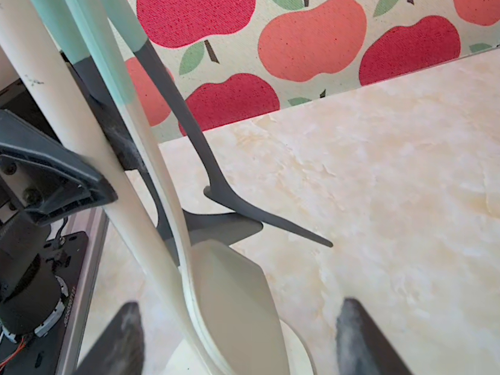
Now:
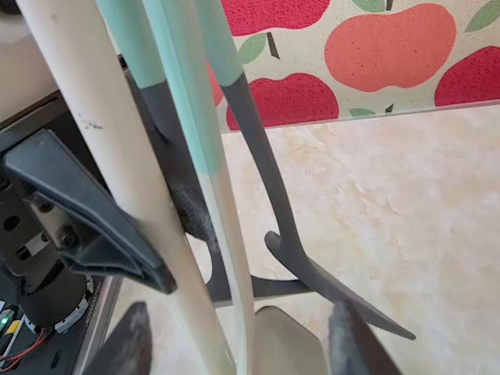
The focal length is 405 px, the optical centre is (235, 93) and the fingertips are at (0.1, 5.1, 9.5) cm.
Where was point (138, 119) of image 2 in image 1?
[74, 83]
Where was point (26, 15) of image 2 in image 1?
out of view
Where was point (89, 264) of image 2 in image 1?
[51, 211]
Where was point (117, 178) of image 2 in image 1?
[62, 124]
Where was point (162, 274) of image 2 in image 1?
[104, 186]
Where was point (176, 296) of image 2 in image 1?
[117, 207]
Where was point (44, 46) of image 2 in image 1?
out of view
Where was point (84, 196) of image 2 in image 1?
[38, 147]
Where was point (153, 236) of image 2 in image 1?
[94, 164]
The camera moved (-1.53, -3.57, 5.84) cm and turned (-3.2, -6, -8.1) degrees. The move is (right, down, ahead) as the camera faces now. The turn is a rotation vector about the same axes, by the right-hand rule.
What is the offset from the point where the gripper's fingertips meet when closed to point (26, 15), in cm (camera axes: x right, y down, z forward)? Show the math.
In image 1: out of view, so can't triangulate
Depth ~ 10.8 cm
Right of the camera ~ -5.6 cm
Down from the camera ~ -1.9 cm
From the fingertips = (right, down, depth) - fingertips = (-5.6, -1.9, 10.8) - (0.1, 5.1, 9.5) = (-5.7, -7.0, 1.3) cm
Would closing now pinch that exact spot? no
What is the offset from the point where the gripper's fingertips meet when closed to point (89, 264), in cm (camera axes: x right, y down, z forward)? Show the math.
In image 1: (51, 211)
Lens distortion: small
Without the rotation = (51, 211) rotated by (3.2, 6, 8.1) degrees = (90, 160)
Shift in y = 160 - 264 = -104 px
Pixels from centre = 160 - 93 = 67 px
Depth = (focal length * move down - pixels from centre * move ahead) / shift = (405 * (-3.57) - 67 * 5.84) / (-104) = (-1445.85 - 391.28) / (-104) = -1837.13 / (-104) = 17.7 cm
Right of the camera ~ -6.4 cm
Down from the camera ~ 7.0 cm
From the fingertips = (right, down, depth) - fingertips = (-6.4, 7.0, 17.7) - (0.1, 5.1, 9.5) = (-6.5, 1.9, 8.2) cm
Would closing now pinch that exact spot? no
